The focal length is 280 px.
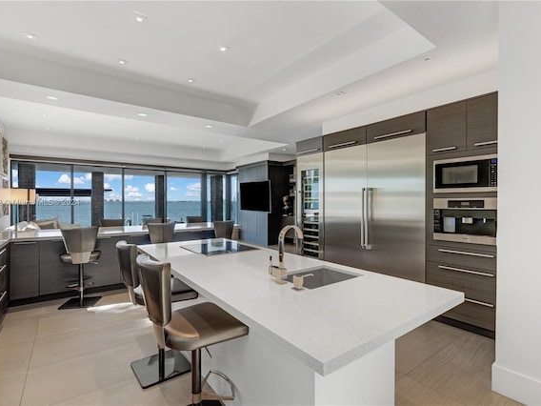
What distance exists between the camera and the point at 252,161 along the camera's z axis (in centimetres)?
841

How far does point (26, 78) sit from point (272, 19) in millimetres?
2574

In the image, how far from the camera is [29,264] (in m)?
3.60

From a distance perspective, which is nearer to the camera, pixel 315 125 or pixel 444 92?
pixel 444 92

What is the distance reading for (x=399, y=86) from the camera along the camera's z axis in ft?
10.2

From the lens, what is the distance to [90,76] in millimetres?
3197

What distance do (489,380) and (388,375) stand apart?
1.16 meters

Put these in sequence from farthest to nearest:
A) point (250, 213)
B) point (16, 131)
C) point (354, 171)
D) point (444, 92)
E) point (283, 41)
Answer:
1. point (250, 213)
2. point (16, 131)
3. point (354, 171)
4. point (444, 92)
5. point (283, 41)

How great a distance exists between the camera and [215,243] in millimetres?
3127

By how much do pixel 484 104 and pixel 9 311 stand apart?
226 inches

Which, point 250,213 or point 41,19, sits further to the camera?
point 250,213

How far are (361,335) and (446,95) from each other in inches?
122

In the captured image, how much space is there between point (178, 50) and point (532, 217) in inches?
123

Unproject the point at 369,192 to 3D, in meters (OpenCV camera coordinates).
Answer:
(1.30, -0.13, 3.82)

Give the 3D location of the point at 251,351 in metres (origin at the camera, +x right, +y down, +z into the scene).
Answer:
(-0.10, 0.82, 1.57)

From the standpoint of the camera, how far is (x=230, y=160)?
8.81 metres

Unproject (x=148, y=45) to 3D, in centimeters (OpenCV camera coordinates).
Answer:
(-116, -149, 267)

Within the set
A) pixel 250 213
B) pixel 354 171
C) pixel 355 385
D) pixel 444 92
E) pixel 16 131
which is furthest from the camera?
pixel 250 213

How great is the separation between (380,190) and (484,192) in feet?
3.65

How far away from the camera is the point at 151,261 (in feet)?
5.13

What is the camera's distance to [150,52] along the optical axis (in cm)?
281

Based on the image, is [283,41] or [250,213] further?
[250,213]

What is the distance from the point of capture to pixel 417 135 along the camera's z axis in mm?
3310
